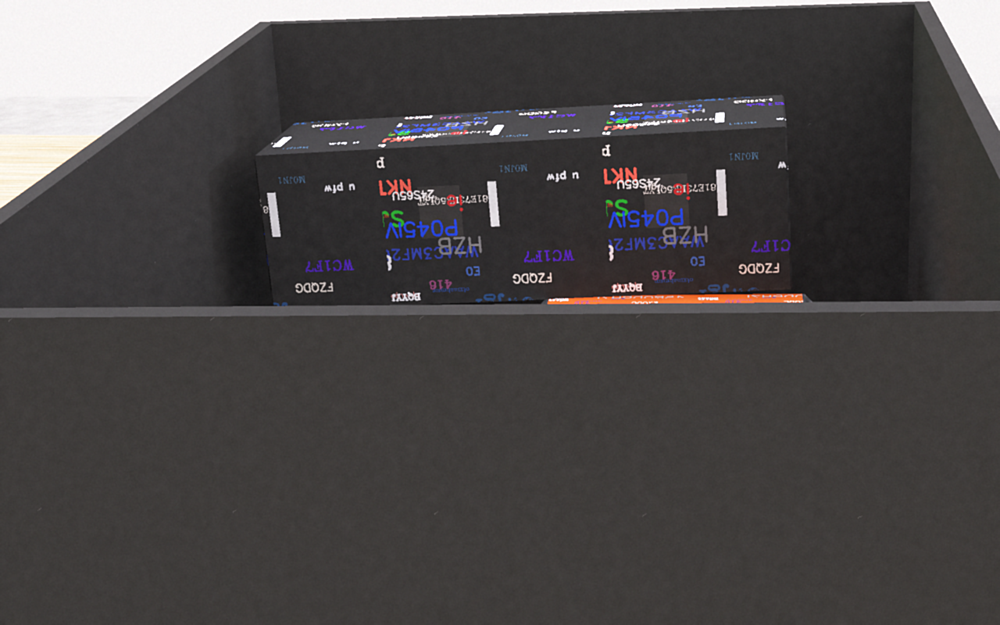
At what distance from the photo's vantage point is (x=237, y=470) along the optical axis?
1.452ft

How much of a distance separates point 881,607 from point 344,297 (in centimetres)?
33.9

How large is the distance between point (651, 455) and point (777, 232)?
0.924ft

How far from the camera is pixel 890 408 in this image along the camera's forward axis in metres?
0.414

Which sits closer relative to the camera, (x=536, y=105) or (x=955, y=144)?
(x=955, y=144)

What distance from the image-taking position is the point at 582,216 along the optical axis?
2.294ft

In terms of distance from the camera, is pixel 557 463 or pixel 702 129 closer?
pixel 557 463

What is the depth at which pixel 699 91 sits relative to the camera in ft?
2.600

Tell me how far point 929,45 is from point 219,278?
0.300 metres

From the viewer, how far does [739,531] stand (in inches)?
16.93

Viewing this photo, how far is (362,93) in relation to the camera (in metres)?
0.813

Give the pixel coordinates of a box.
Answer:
(529, 204)

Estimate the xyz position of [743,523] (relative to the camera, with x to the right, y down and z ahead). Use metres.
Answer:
(0.059, 0.051, 0.429)

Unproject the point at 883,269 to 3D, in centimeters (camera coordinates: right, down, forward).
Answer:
(17.4, -1.9, 80.9)

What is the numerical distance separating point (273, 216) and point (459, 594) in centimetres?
30.3

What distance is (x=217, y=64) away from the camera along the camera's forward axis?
727mm

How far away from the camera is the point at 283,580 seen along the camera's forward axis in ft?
1.481

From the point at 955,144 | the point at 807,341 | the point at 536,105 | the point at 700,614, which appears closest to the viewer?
the point at 807,341
